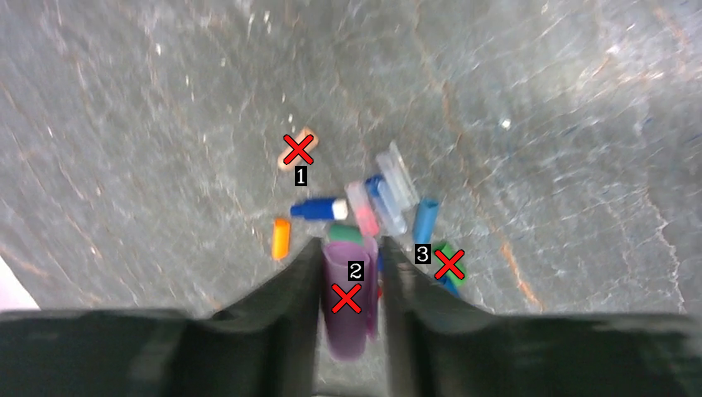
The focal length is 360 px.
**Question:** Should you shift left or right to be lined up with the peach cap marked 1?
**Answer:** Left.

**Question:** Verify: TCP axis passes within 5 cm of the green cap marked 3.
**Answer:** No.

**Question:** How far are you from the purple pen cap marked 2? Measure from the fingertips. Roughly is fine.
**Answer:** About 3 cm.

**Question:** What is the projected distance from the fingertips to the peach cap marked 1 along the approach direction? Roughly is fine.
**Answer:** About 9 cm.

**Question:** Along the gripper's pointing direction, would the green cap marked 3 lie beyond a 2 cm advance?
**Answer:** Yes.

